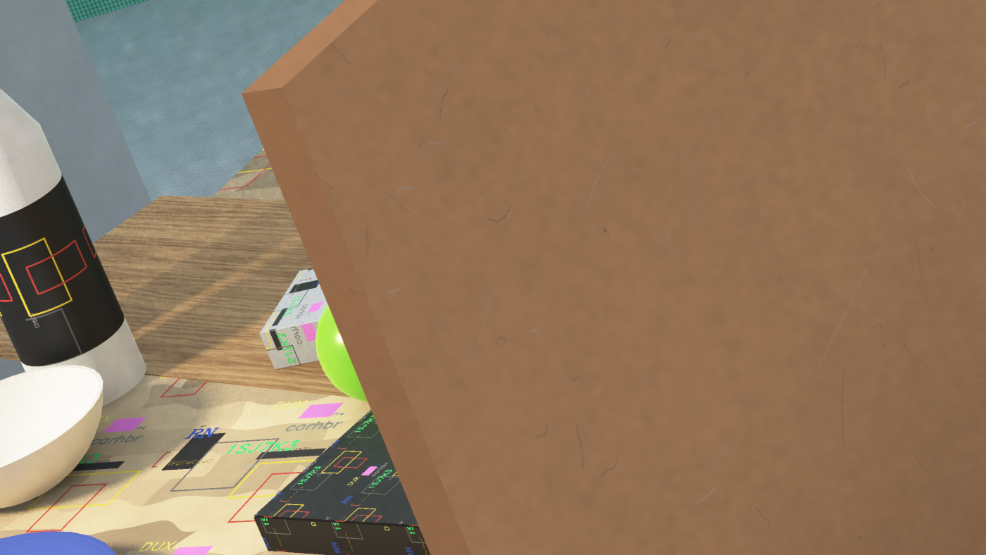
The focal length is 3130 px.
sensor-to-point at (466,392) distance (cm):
130
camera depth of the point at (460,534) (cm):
129
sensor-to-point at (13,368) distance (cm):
260
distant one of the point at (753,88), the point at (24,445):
point at (24,445)
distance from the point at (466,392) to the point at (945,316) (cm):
47
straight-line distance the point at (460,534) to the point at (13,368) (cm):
137
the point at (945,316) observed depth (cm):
169
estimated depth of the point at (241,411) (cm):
201
